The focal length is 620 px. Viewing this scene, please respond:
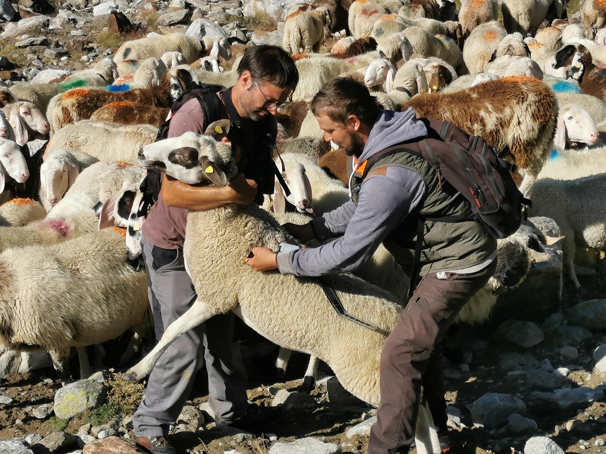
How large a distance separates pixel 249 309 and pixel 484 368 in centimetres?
220

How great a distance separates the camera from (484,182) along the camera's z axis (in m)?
2.56

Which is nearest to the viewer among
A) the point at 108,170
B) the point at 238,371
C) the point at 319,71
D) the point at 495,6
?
the point at 238,371

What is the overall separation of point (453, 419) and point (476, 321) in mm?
1346

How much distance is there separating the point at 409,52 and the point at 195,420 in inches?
409

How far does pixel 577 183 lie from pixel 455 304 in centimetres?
369

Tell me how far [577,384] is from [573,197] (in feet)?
7.23

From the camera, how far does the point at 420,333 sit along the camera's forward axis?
271 centimetres

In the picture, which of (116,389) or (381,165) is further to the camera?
(116,389)

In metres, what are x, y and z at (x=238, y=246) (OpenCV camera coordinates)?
(-0.31, 0.09, 3.02)

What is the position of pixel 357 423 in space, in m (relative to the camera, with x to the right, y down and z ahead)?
(0.32, 1.17, 3.70)

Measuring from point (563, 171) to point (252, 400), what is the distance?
474 centimetres

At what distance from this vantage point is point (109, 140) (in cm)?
714

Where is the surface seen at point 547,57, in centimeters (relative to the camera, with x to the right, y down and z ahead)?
(469, -326, 1194)

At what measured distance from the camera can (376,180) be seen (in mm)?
2508

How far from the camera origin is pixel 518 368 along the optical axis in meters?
4.33

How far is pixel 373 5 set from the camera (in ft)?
55.4

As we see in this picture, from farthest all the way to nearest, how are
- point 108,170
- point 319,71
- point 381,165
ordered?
point 319,71 → point 108,170 → point 381,165

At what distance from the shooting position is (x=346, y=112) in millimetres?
2621

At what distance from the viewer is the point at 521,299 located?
4945 mm

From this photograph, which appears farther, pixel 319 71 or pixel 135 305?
pixel 319 71

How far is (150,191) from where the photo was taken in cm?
331
